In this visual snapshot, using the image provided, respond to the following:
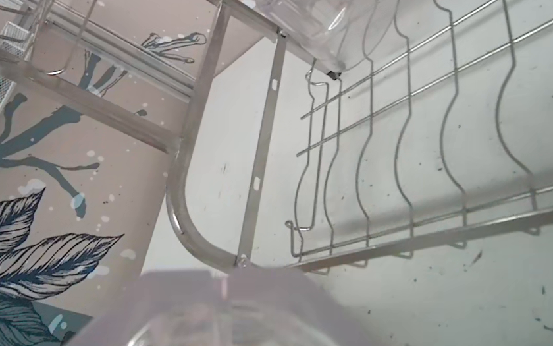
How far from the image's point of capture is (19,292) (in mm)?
723

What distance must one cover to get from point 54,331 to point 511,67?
0.758 meters

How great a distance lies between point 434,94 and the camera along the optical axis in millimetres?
353

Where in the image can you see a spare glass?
(314, 4)

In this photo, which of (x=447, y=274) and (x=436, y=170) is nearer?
(x=447, y=274)

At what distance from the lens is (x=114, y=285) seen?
813 mm

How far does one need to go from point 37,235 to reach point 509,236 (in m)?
0.731

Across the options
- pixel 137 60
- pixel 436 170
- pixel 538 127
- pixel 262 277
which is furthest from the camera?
pixel 137 60

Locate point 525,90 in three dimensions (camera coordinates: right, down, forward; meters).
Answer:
(0.154, -0.050, 0.292)

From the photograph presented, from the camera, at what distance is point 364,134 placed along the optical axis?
15.89 inches

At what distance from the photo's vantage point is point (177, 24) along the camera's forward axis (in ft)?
2.598

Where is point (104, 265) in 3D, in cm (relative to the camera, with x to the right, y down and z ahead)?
(-31.9, 15.6, 80.8)

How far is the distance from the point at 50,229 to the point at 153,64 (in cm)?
36.0

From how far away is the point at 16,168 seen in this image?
0.745 meters

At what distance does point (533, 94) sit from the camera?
28.7 cm

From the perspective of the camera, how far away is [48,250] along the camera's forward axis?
757 millimetres

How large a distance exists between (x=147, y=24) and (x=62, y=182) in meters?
0.319

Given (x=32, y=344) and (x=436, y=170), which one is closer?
(x=436, y=170)
